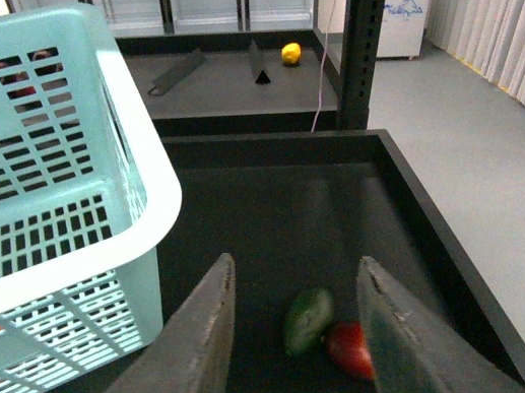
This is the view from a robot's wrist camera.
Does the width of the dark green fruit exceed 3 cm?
yes

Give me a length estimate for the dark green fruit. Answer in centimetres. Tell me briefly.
9.0 cm.

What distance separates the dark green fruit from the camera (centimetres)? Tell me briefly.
Around 49.9 cm.

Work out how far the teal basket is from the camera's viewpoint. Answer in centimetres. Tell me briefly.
About 43.1 cm.

